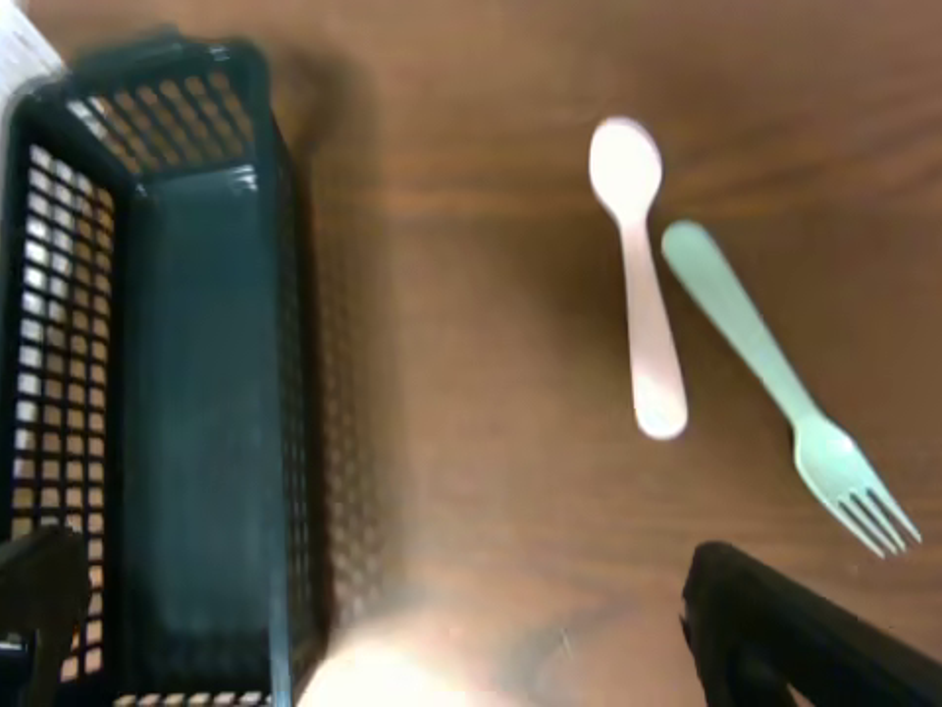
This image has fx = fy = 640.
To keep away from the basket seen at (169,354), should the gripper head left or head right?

Right.

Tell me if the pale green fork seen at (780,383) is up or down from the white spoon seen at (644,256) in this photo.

Down.

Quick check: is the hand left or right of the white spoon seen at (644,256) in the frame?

Left.

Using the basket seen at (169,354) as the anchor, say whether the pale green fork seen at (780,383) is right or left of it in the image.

Right.

